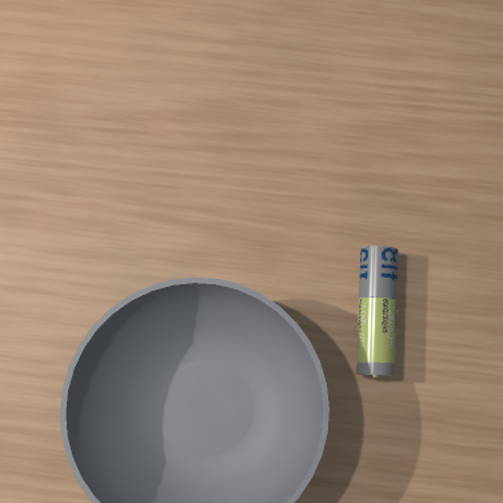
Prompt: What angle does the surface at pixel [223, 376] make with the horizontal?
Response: 0°

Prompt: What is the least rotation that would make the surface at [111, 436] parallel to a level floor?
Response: 46°

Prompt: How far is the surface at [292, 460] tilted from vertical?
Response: 34°

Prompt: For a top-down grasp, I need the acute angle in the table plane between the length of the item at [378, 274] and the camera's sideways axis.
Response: 87°

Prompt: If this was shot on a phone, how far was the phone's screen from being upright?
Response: 80°

